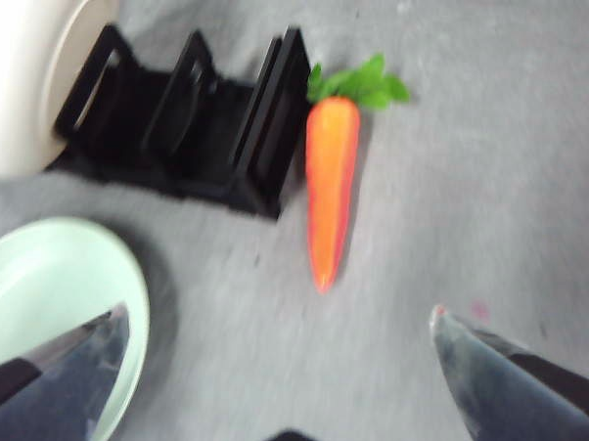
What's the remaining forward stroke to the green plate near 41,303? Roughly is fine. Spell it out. Twenty-one centimetres.
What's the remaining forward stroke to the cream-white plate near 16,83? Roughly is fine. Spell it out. Seventeen centimetres.
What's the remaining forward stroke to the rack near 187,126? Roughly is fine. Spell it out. Twenty-six centimetres.
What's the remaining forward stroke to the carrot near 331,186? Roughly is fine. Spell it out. Nineteen centimetres.
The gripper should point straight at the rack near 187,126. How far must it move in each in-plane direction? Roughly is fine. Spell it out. Left: eight centimetres, up: two centimetres.
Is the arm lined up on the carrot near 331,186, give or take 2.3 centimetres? No.
